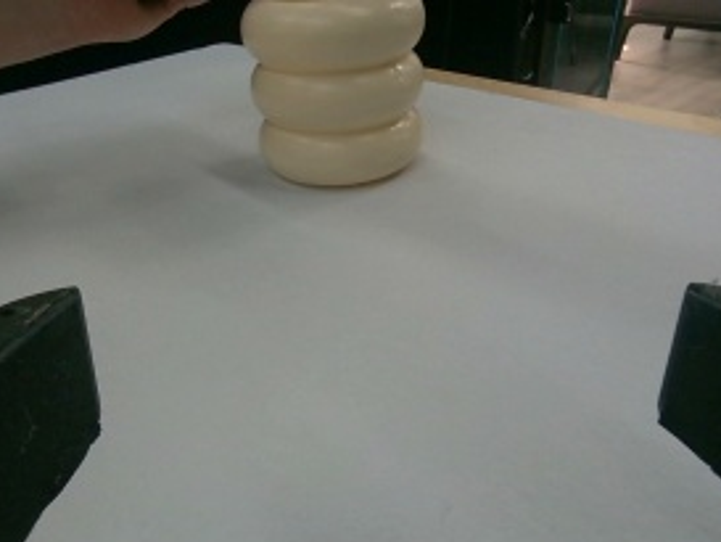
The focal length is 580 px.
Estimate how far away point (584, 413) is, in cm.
18.4
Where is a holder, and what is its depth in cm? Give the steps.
Position in the image: (342, 91)
Opposite edges: (252, 93), (418, 93)
Apparent size = 418 - 252 = 166 px
Actual size ≈ 9.4 cm
Depth = focal length · actual size / apparent size = 580 · 9.4 / 166 = 32.8 cm
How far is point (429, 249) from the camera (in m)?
0.277
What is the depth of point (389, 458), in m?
0.176
